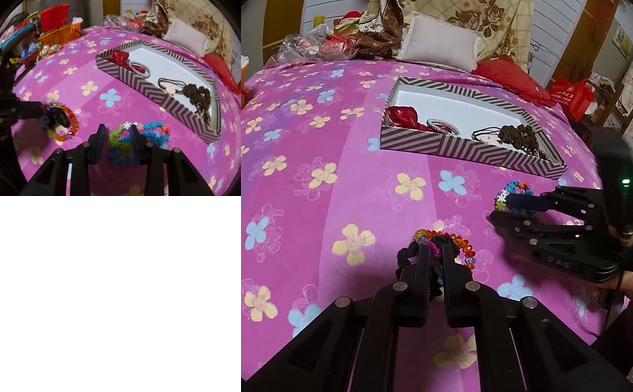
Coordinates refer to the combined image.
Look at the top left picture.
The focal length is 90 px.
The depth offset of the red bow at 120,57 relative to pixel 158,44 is -15.5 centimetres.
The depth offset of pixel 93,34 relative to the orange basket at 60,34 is 12.3 centimetres.
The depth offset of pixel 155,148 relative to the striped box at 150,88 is -7.7 centimetres.
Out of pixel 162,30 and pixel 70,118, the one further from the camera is pixel 162,30.
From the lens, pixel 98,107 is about 15.8 centimetres away.
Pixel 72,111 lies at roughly 15.4 centimetres from the camera.
